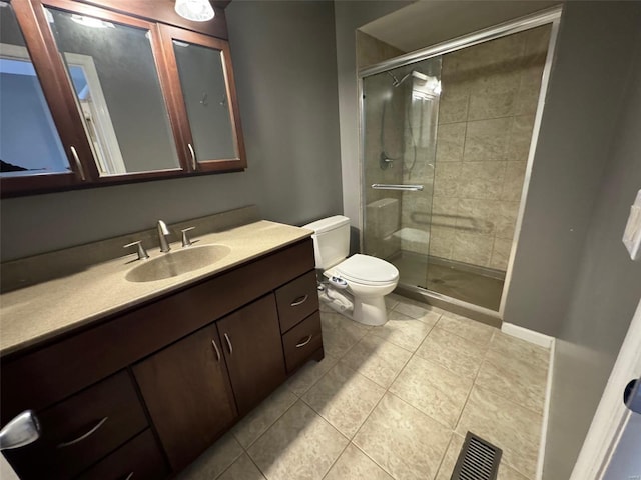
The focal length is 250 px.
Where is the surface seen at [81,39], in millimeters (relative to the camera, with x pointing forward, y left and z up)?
(972, 934, 785)

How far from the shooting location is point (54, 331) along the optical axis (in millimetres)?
646

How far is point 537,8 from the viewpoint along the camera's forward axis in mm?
1607

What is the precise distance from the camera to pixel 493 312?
1.77m

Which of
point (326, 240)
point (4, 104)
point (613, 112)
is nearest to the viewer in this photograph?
point (4, 104)

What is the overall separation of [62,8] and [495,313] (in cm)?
270

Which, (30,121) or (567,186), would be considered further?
(567,186)

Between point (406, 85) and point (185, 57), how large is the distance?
170 cm

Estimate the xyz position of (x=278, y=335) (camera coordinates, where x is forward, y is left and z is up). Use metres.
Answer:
(1.26, 0.21, -0.48)

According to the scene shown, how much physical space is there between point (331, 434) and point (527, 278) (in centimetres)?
146

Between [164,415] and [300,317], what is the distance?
27.0 inches

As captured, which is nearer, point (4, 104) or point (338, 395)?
point (4, 104)

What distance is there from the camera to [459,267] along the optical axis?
2.62 m

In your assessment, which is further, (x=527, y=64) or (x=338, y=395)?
(x=527, y=64)

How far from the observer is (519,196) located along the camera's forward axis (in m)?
2.16

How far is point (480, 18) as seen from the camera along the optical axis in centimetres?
172

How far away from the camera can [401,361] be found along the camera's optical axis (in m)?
1.54

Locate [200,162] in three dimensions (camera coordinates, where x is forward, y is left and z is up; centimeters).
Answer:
(130, 63, 41)

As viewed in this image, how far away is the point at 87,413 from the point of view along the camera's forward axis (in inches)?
29.0

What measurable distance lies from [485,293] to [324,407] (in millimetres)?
1701

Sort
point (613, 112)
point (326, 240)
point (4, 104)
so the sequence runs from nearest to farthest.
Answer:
1. point (4, 104)
2. point (613, 112)
3. point (326, 240)

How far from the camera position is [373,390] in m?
1.37

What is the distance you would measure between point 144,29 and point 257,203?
0.96 metres
